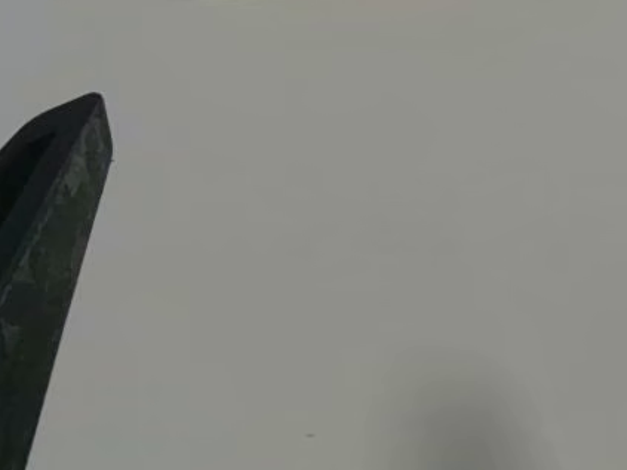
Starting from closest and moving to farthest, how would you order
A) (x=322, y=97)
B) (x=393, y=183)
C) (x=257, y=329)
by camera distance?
(x=257, y=329) < (x=393, y=183) < (x=322, y=97)

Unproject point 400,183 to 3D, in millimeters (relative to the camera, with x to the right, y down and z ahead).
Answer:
(24, -14, 253)

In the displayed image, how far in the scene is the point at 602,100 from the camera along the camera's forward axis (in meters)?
0.267

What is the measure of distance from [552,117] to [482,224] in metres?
0.046

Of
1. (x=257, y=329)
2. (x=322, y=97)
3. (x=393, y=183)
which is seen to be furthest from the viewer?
(x=322, y=97)

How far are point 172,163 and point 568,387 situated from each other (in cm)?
12.5

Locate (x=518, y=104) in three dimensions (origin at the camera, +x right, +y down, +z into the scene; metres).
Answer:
(0.059, -0.038, 0.270)

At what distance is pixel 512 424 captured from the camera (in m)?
0.200

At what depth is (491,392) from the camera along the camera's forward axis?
0.206 m

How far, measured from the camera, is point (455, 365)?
0.212 metres

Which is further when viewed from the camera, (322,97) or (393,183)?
(322,97)

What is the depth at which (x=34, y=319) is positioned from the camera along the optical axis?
98mm

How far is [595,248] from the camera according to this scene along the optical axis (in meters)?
0.230

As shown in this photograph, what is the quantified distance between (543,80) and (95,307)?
141 mm

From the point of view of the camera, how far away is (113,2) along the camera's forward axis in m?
0.332

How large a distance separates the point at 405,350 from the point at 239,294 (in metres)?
0.044

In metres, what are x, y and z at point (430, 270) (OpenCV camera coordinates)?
(0.029, 0.008, 0.232)

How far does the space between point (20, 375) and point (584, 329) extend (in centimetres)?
14.9

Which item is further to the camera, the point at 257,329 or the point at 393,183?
the point at 393,183

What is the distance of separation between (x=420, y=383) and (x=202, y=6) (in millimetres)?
170

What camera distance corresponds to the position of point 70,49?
313mm

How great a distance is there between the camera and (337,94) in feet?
0.926
